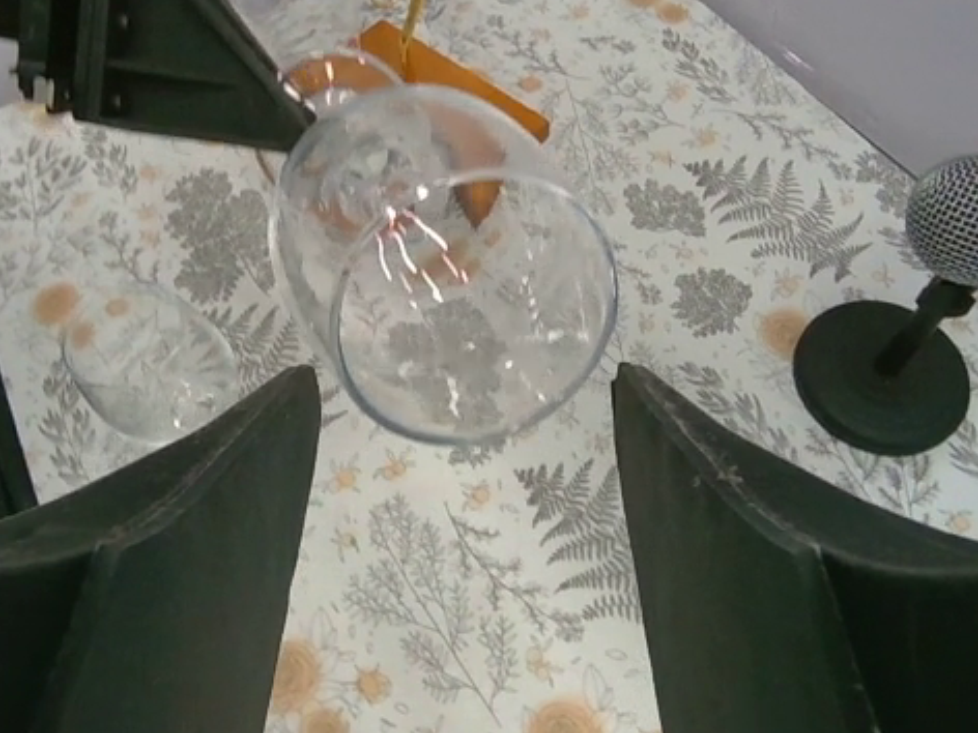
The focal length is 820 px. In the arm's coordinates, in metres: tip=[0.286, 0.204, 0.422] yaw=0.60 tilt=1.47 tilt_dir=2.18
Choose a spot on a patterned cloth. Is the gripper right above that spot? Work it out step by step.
Patterned cloth: pixel (465, 630)
Going straight down, the gripper lands at: (520, 693)
Gap right in the picture ≈ -0.034 m
Gap up in the picture ≈ 0.035 m
Picture right, in the arm's axes = (cos(yaw), sin(yaw)) = (cos(0.60), sin(0.60)) = (0.825, 0.565)
Picture up, in the arm's axes = (-sin(yaw), cos(yaw)) = (-0.565, 0.825)
Move = gap right × picture right + gap up × picture up = -0.034 × (0.825, 0.565) + 0.035 × (-0.565, 0.825) = (-0.048, 0.010) m
Goal = tip + move = (0.286, 0.204) + (-0.048, 0.010) = (0.238, 0.214) m
Distance to move = √((-0.048)² + 0.010²) = 0.049 m
Lined up (within 0.02 m)? 0.049 ≥ 0.02, so no
